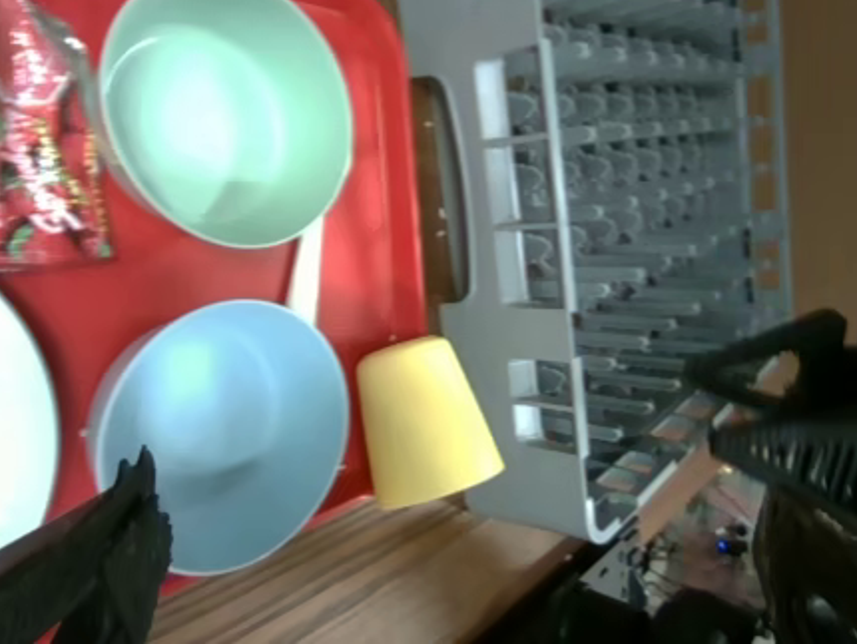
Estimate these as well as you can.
In the gripper's forward direction, the gap from the tips to the red tray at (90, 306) measures 173 millimeters.
The left/right gap between the gripper fingers and the red tray measures 159 millimeters left.
